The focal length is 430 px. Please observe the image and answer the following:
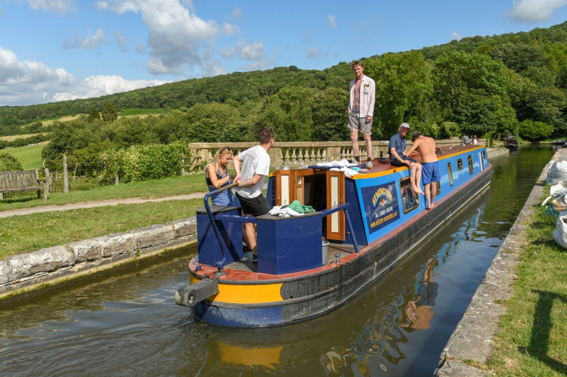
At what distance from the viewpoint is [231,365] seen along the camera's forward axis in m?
4.20

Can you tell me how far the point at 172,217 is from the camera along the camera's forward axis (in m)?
9.01

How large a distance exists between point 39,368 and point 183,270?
10.6 ft

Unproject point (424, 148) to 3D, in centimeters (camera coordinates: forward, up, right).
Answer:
(898, 84, 297)

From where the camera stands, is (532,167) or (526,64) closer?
(532,167)

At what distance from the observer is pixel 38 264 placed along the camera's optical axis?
20.1 ft

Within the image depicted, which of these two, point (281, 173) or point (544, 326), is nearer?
point (544, 326)

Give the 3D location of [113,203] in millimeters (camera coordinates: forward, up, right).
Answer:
(10789, -386, -4305)

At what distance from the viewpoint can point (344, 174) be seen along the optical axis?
6.29 m

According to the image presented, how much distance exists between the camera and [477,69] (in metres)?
47.6

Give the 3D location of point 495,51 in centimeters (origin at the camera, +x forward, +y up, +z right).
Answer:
(7494, 2404, 3725)

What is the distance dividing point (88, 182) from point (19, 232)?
10.2 m

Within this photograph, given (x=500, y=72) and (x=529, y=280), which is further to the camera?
(x=500, y=72)

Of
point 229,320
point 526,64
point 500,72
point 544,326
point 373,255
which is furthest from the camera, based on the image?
point 526,64

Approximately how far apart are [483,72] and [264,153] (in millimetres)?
49238

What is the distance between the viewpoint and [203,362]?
4238mm

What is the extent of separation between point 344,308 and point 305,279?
3.01 feet

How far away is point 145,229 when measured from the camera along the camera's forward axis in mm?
7840

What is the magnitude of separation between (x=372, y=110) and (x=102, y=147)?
170 feet

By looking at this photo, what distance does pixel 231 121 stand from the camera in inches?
2746

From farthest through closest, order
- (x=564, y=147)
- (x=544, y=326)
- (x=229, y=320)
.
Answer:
1. (x=564, y=147)
2. (x=229, y=320)
3. (x=544, y=326)

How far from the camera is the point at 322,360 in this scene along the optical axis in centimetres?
431

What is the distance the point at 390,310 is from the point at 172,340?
2724 mm
